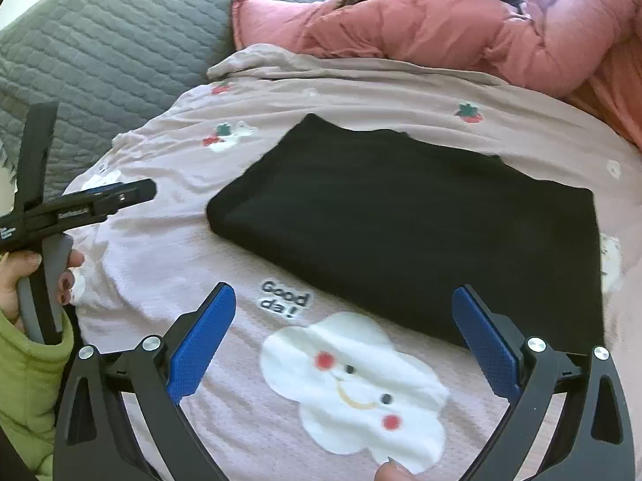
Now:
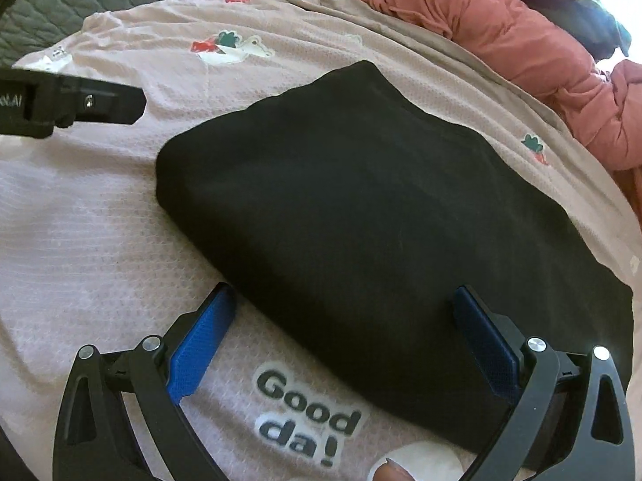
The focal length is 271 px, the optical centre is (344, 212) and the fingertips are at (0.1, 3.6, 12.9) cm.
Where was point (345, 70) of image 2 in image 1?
[297, 126]
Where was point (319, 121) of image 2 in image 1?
[282, 167]
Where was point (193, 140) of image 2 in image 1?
[220, 199]
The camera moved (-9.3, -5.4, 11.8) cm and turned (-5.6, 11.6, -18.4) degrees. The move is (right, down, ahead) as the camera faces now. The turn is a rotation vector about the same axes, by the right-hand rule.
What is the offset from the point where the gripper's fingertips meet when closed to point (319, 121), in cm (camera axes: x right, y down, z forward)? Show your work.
In image 1: (282, 167)
Lens distortion: small
With the camera's turn undone = (282, 167) rotated by (5.6, -11.6, 18.4) degrees = (243, 107)
Parallax in x = 243 - 319 = -76 px
Pixels from centre = 243 - 344 = -101 px
Depth = (focal length · move right - pixels from centre · move ahead) / parallax = (271 · (-9.3) - (-101) · 11.8) / (-76) = (-2520.3 - (-1191.8)) / (-76) = -1328.5 / (-76) = 17.5 cm
Right of the camera ≈ -1.7 cm
Down from the camera ≈ -6.2 cm
From the fingertips = (right, down, depth) - fingertips = (-1.7, -6.2, 17.5) - (0.1, 3.6, 12.9) = (-1.8, -9.8, 4.6) cm
Would closing now pinch that exact spot? no
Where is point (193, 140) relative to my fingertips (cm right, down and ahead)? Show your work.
In image 1: (220, 199)
Lens distortion: noticeable, but triangulation still works here
With the camera's turn undone = (220, 199) rotated by (5.6, -11.6, 18.4) degrees = (161, 116)
Parallax in x = 161 - 193 = -32 px
Pixels from centre = 161 - 344 = -183 px
Depth = (focal length · move right - pixels from centre · move ahead) / parallax = (271 · (-9.3) - (-183) · 11.8) / (-32) = (-2520.3 - (-2159.4)) / (-32) = -360.9 / (-32) = 11.3 cm
Right of the camera ≈ -7.4 cm
Down from the camera ≈ -3.5 cm
From the fingertips = (right, down, depth) - fingertips = (-7.4, -3.5, 11.3) - (0.1, 3.6, 12.9) = (-7.5, -7.1, -1.6) cm
Would closing now pinch that exact spot? no
